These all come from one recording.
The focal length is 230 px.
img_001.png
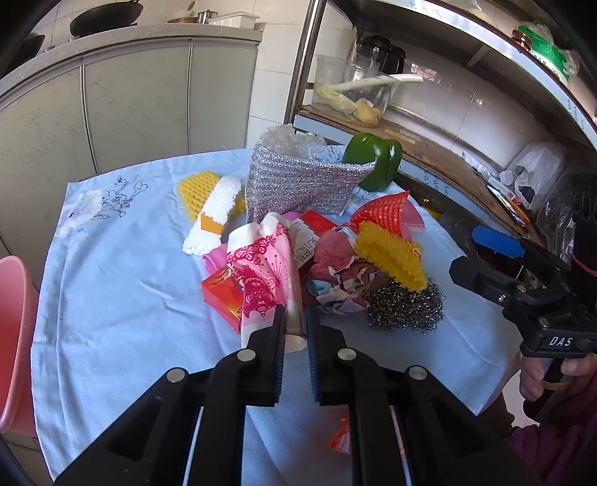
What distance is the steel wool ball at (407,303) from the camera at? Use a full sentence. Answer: The distance between the lens and the steel wool ball at (407,303) is 163 millimeters.
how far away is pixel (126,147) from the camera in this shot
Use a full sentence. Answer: Seen from the camera, pixel (126,147) lies at a depth of 534 millimeters.
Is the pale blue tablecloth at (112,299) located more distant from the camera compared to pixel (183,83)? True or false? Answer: False.
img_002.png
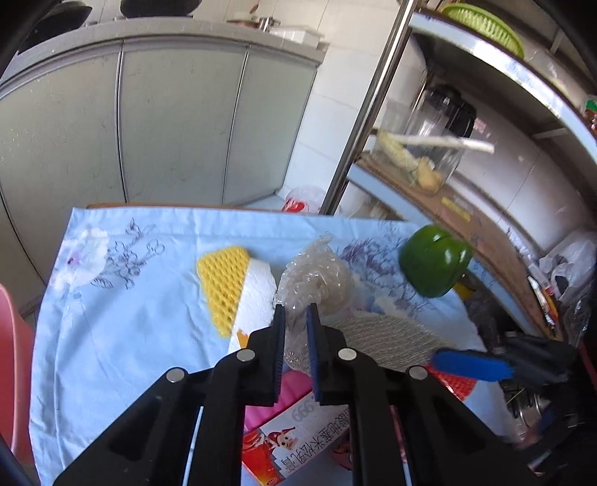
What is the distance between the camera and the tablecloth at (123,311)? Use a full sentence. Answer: Measured from the camera, the tablecloth at (123,311) is 151 millimeters away.
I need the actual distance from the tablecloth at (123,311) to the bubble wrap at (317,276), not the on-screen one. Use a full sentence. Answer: distance from the tablecloth at (123,311) to the bubble wrap at (317,276) is roughly 165 millimeters
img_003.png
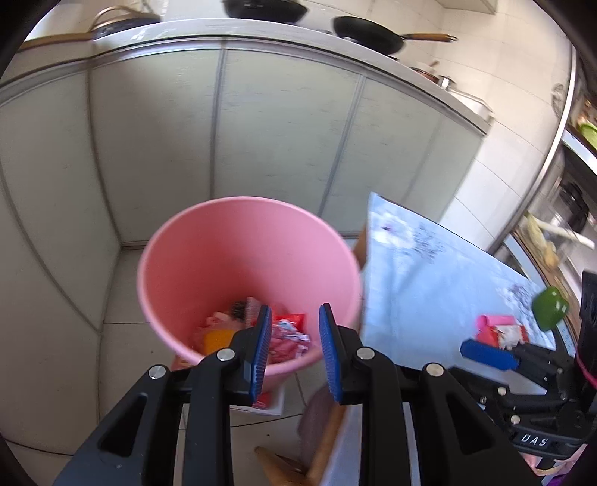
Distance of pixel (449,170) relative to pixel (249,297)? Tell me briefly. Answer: From pixel (249,297) to pixel (449,170) it is 1043 millimeters.
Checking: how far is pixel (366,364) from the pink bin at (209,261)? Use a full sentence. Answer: Measured point to point, pixel (366,364) and the pink bin at (209,261) are 284 millimeters apart.
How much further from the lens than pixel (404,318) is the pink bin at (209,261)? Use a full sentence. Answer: In this image, the pink bin at (209,261) is behind pixel (404,318) by roughly 91 millimeters.
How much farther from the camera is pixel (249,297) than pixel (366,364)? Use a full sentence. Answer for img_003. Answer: Compared with pixel (366,364), pixel (249,297) is farther from the lens by 306 millimeters.
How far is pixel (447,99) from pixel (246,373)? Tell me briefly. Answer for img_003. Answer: Pixel (447,99) and pixel (246,373) are 976 millimeters apart.
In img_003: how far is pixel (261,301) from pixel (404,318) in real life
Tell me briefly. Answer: From pixel (404,318) to pixel (261,301) it is 252 millimeters.
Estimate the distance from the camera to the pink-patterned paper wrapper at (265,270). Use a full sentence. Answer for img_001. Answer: The pink-patterned paper wrapper at (265,270) appears at a camera distance of 133 millimeters.
